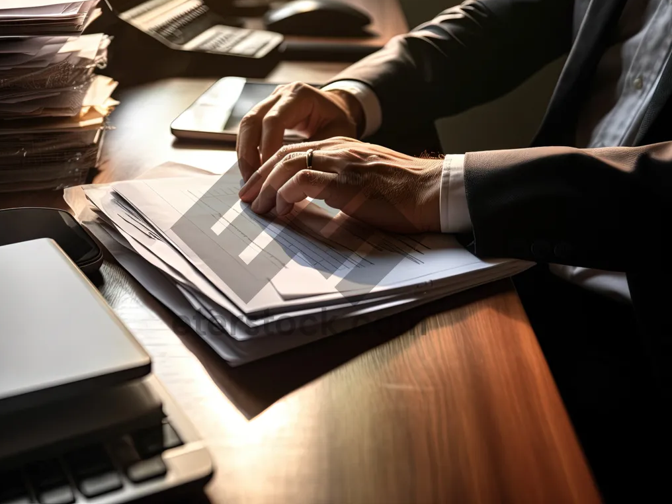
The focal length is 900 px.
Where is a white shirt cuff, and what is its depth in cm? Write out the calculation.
Pixel: (454, 197)
Edge pixels: (452, 155), (455, 233)
Apparent size = sqrt((455 - 452)**2 + (233 - 155)**2) = 78 px
Real size ~ 6.6 cm
Depth = focal length * real size / apparent size = 900 * 6.6 / 78 = 76.2 cm
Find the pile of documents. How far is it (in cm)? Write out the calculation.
Pixel: (265, 260)
Edge pixels: (65, 200), (522, 269)
Apparent size = sqrt((522 - 65)**2 + (269 - 200)**2) = 462 px
Real size ~ 35.7 cm
Depth = focal length * real size / apparent size = 900 * 35.7 / 462 = 69.5 cm
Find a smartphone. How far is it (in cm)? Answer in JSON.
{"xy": [35, 229], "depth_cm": 71.0}
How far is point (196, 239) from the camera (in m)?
0.712
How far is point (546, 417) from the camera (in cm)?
57.8
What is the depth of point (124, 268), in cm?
71.1
